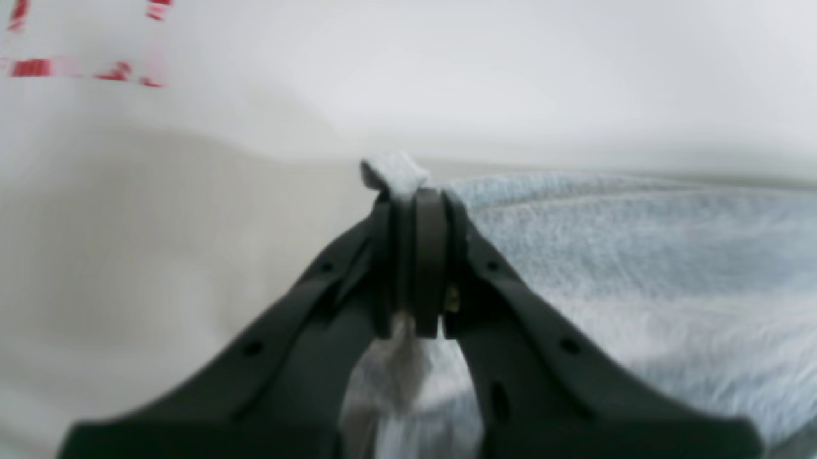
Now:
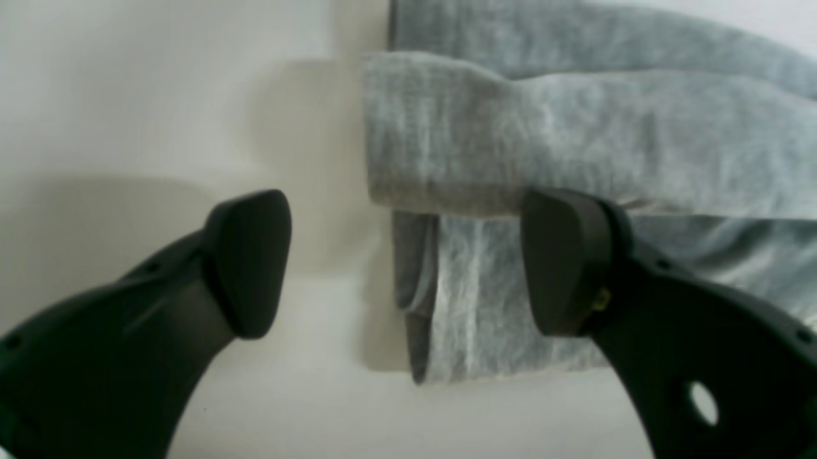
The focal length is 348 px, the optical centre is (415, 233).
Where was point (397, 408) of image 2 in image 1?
out of view
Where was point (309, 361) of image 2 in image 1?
out of view
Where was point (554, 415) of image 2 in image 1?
out of view
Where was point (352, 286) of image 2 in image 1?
out of view
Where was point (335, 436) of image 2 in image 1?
out of view
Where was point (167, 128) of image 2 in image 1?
out of view
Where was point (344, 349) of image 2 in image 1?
out of view
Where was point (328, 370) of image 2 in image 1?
out of view
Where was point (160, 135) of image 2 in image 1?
out of view
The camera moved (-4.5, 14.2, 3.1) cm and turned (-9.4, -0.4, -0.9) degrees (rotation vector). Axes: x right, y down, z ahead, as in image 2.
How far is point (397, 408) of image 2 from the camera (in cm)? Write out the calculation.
Same point in image 1: out of view, so can't triangulate
Estimated depth: about 15.6 cm
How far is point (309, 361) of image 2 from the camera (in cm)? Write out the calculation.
Same point in image 1: out of view, so can't triangulate
Estimated depth: about 15.0 cm
